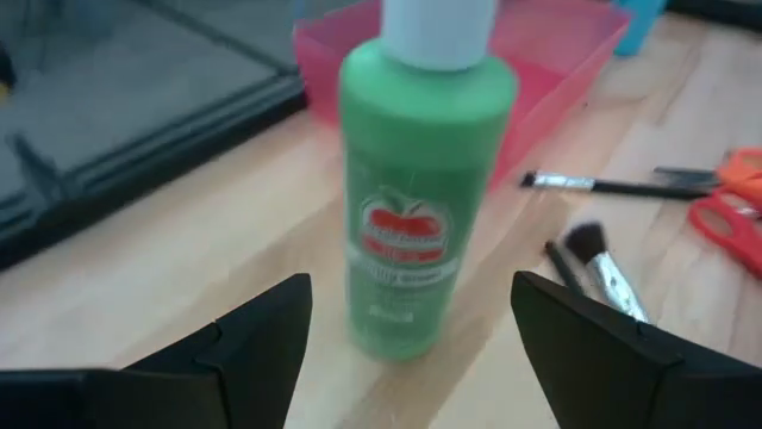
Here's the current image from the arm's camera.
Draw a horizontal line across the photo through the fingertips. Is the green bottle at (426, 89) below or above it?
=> above
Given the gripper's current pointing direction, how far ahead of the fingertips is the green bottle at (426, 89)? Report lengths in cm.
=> 0.5
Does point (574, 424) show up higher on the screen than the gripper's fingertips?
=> no
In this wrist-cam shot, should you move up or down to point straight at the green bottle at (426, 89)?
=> up
